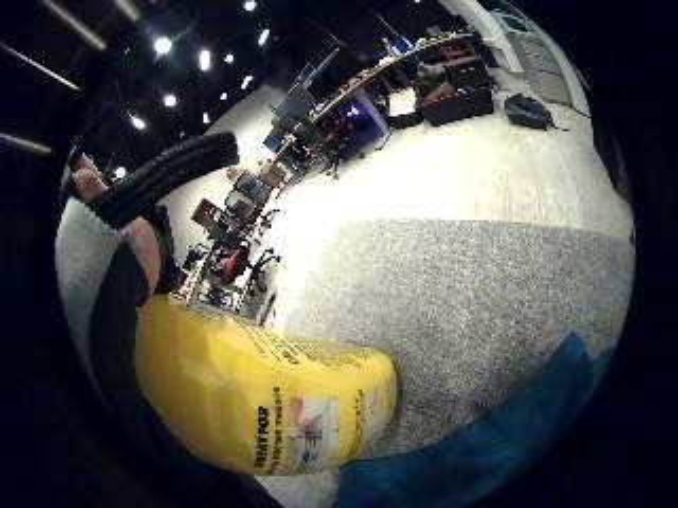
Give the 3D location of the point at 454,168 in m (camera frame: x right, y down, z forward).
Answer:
(0.651, -0.453, 0.765)

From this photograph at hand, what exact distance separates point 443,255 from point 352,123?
2676 mm

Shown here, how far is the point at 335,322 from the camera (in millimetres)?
125

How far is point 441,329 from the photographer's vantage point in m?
0.074

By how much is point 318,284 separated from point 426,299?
0.109 metres

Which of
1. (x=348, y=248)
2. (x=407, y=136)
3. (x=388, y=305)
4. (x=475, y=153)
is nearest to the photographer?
(x=388, y=305)

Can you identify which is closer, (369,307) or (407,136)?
(369,307)

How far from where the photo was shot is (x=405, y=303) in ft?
0.318

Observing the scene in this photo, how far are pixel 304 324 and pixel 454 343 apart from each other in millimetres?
132

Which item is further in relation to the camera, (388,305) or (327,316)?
(327,316)

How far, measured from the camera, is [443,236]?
10.1cm

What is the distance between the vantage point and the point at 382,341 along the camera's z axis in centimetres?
9.3

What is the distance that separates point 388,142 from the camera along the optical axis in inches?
58.32

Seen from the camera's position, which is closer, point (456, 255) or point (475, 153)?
point (456, 255)

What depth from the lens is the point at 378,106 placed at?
5.124ft

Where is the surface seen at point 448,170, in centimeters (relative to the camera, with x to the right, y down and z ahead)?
(62.3, -44.7, 79.5)

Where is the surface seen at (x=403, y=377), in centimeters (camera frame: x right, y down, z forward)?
(3.4, 7.7, 7.1)

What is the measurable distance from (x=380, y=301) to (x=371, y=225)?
77 mm

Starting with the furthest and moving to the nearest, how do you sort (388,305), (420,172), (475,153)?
(420,172), (475,153), (388,305)

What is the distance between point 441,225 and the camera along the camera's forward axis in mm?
106

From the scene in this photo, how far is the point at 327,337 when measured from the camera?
4.82 inches

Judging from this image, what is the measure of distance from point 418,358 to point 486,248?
7.7 centimetres

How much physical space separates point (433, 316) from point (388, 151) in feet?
5.460
